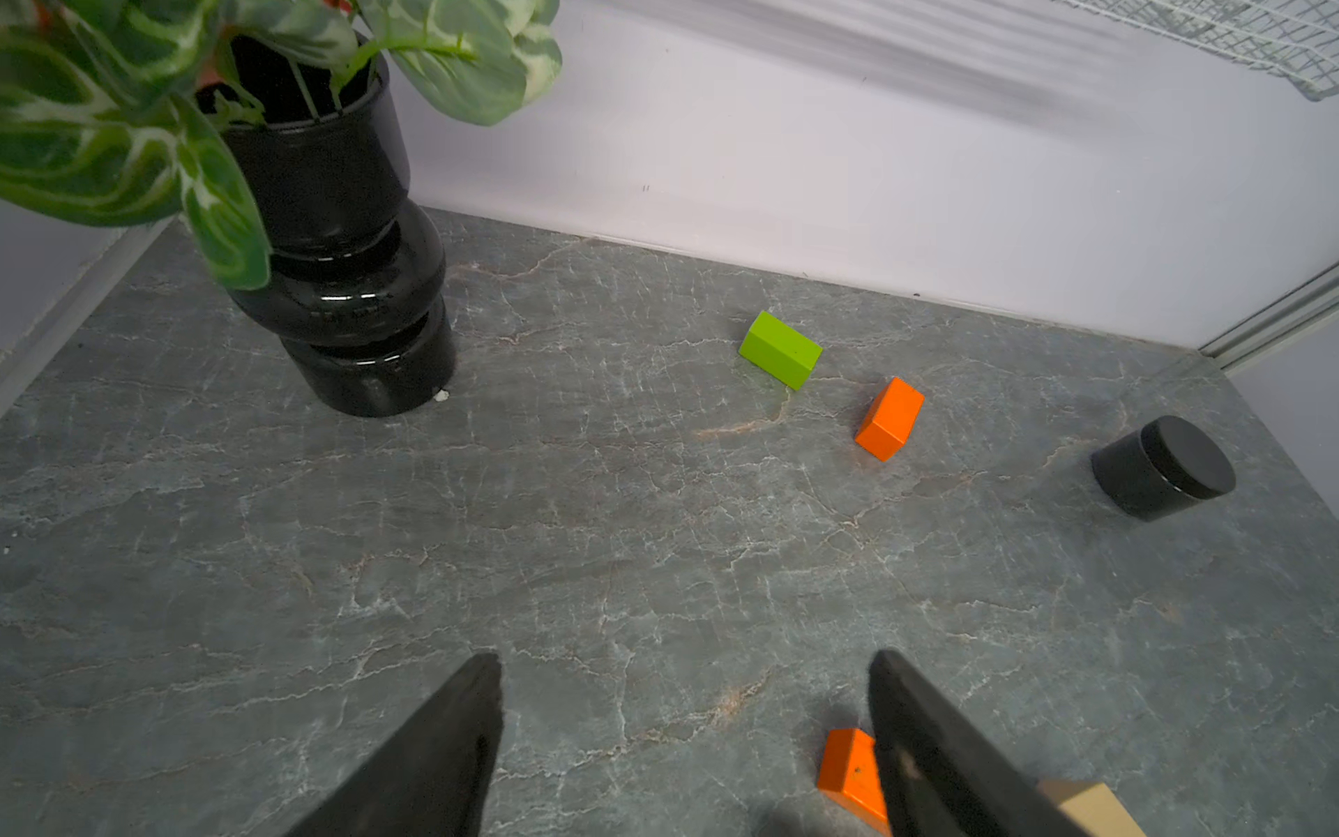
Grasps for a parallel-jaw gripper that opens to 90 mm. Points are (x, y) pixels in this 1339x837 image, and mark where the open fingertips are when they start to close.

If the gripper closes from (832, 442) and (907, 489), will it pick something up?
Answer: No

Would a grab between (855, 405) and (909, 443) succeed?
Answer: Yes

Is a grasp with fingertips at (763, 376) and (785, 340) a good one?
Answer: Yes

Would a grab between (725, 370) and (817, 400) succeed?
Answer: No

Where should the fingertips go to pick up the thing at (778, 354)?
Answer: [[731, 342], [819, 375]]

